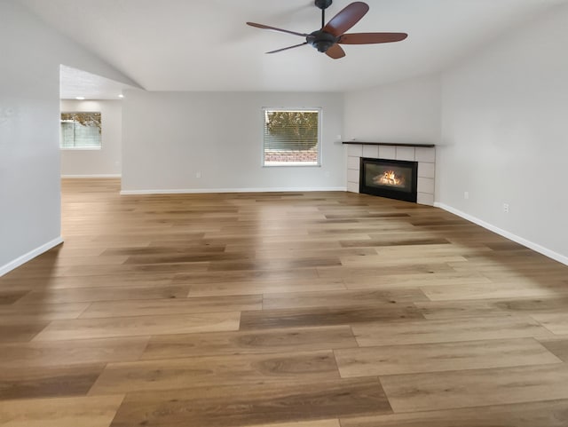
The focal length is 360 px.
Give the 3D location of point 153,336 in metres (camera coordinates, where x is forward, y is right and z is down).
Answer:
(2.18, -0.79, 0.74)

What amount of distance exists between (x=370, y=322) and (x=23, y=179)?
3.43 metres

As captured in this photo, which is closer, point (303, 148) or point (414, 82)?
point (414, 82)

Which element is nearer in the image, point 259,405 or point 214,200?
point 259,405

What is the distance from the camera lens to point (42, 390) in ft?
5.52

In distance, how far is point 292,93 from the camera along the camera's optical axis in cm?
807

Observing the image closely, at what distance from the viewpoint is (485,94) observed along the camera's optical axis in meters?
4.78

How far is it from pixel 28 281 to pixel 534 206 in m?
4.99

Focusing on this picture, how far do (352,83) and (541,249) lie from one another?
472cm

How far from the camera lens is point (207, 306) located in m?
2.58

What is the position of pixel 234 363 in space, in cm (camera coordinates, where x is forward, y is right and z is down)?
(190, -26, 79)

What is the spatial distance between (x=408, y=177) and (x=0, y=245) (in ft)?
20.6

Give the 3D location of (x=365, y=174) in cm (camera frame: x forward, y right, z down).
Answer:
(782, 177, -85)

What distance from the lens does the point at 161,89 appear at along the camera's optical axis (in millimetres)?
7586

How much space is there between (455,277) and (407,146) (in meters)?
4.13

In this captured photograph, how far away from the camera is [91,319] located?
239cm

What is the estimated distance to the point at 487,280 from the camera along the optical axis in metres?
3.05

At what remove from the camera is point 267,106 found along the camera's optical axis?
811 cm

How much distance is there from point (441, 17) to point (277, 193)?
472 centimetres

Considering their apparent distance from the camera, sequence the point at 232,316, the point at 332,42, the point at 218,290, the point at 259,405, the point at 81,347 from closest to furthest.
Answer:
the point at 259,405
the point at 81,347
the point at 232,316
the point at 218,290
the point at 332,42

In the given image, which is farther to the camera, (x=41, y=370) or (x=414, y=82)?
(x=414, y=82)

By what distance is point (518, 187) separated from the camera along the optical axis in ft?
13.6

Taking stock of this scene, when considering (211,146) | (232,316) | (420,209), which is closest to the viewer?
(232,316)
